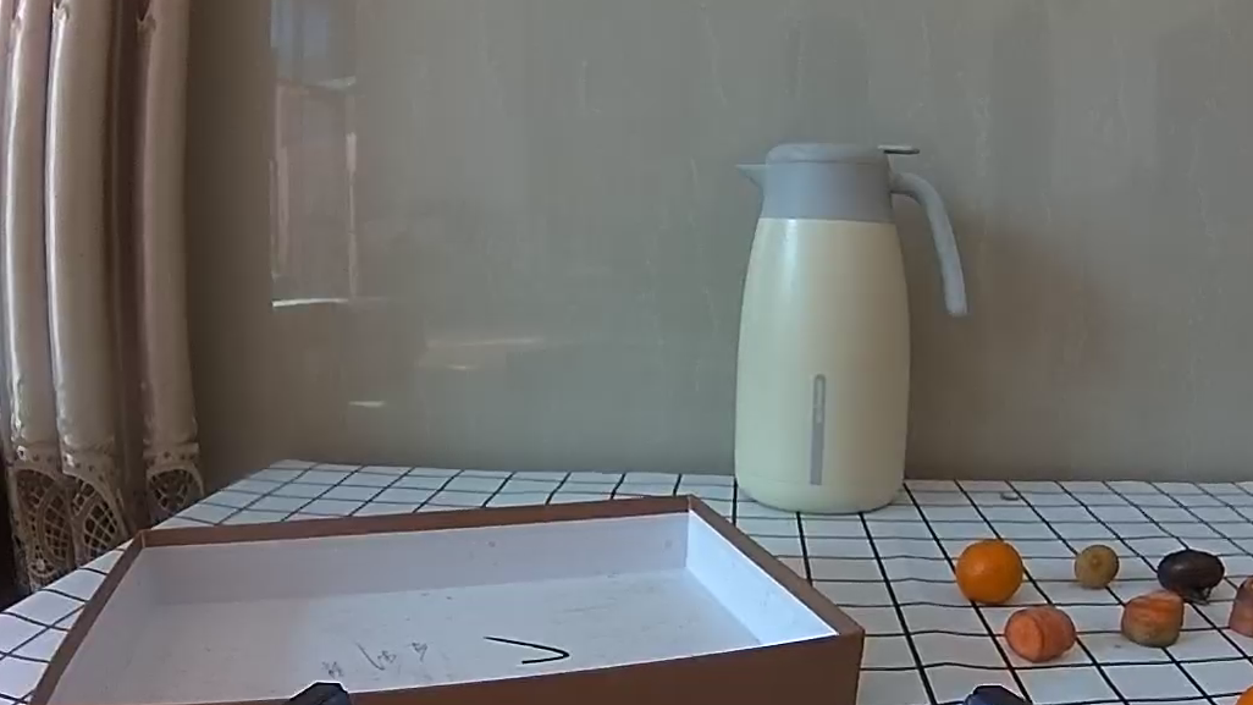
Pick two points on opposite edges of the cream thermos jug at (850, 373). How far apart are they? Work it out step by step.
Real size ≈ 27.3 cm
Opposite edges: (847, 511), (855, 145)
Size in pixels = √((855 - 847)² + (511 - 145)²) = 366 px
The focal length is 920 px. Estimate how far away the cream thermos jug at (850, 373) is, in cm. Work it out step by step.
Distance = focal length × real size / size in pixels = 920 × 27.3 / 366 = 68.6 cm
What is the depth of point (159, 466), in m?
0.779
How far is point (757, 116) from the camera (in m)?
0.751
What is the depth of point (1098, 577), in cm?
52.0
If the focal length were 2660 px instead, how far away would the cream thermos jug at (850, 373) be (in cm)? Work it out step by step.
Distance = focal length × real size / size in pixels = 2660 × 27.3 / 366 = 198.4 cm
